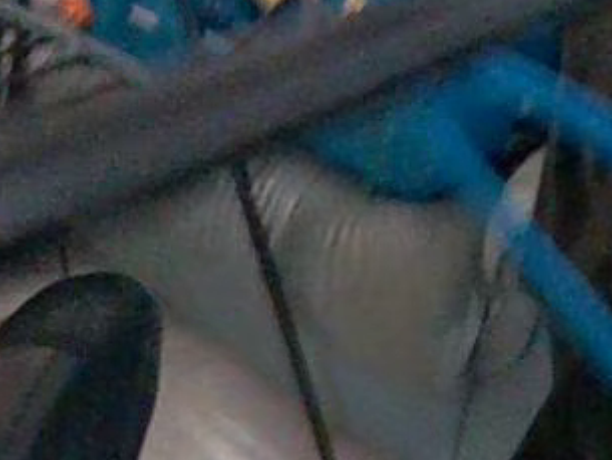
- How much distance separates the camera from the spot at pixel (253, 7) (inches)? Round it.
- Around 34 inches.
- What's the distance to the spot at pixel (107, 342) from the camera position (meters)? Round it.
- I'd say 0.08 meters.
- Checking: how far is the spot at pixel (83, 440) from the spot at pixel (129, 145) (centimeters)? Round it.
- Approximately 6 centimeters.
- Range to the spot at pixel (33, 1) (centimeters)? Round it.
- I'd estimate 112 centimeters.
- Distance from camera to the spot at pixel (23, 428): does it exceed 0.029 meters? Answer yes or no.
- Yes.
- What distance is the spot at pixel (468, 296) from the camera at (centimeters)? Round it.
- About 82 centimeters from the camera.
